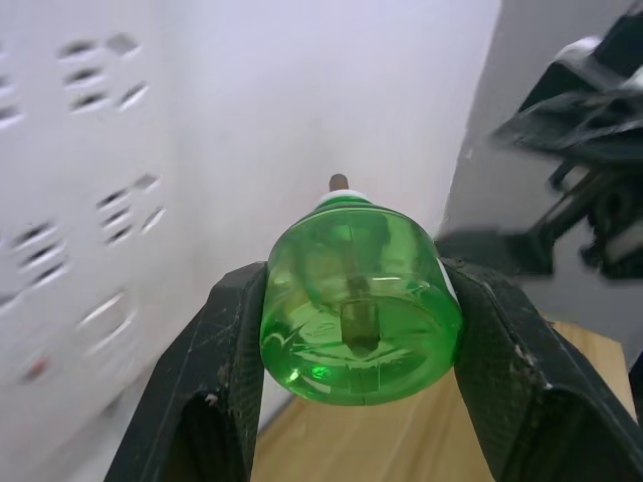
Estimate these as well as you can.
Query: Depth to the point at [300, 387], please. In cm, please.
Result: The camera is 9 cm from the point at [300, 387].
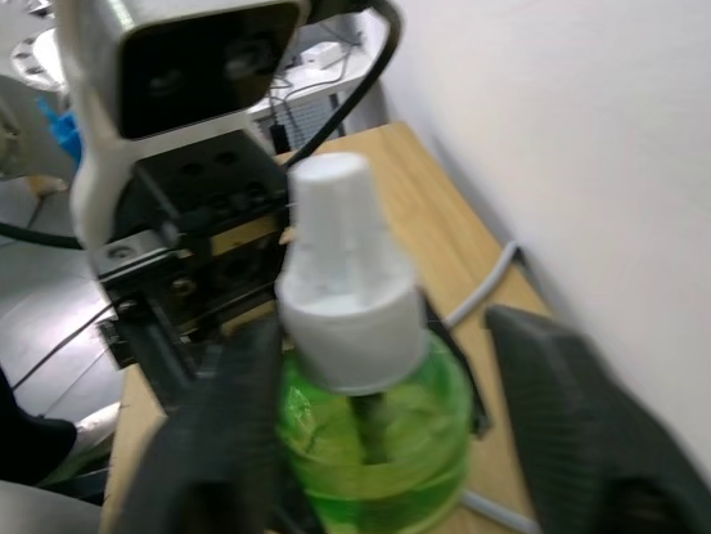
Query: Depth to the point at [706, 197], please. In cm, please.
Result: The camera is 21 cm from the point at [706, 197].
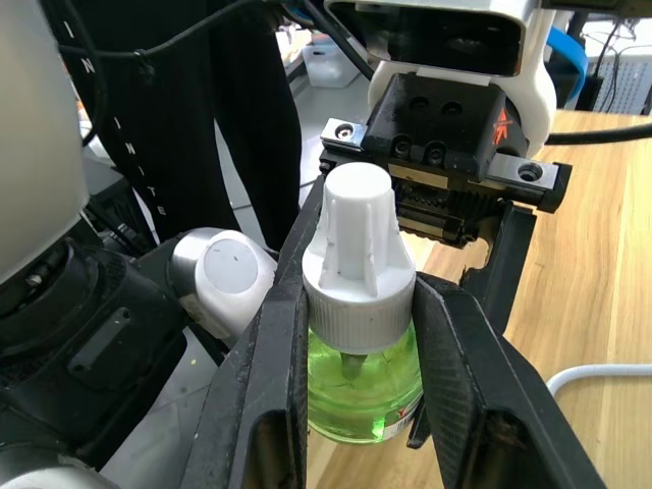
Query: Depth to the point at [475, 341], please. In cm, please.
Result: The camera is 7 cm from the point at [475, 341].
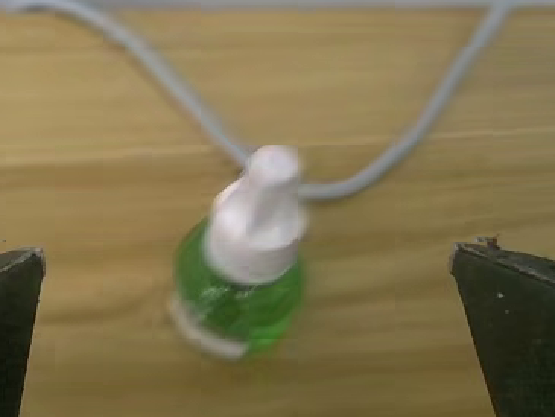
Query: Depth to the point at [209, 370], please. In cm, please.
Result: The camera is 21 cm from the point at [209, 370].
